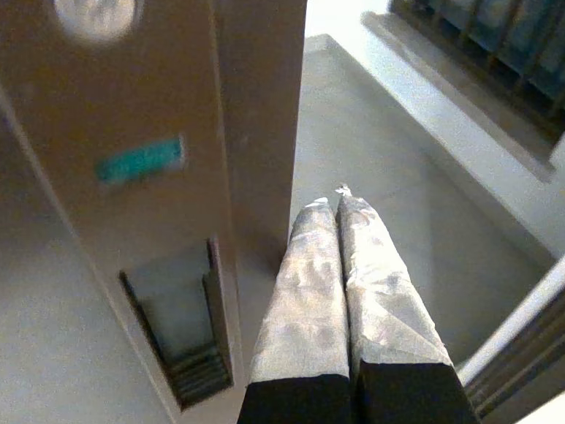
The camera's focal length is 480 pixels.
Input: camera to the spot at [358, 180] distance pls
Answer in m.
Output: It's 1.548 meters away.
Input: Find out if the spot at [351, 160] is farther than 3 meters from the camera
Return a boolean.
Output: false
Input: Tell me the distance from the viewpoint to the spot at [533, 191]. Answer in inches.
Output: I'd estimate 52.0 inches.
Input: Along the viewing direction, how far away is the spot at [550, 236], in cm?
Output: That's 132.1 centimeters.
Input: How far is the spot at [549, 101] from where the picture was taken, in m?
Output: I'd say 1.328 meters.
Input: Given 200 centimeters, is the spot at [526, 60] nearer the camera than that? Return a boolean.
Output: true
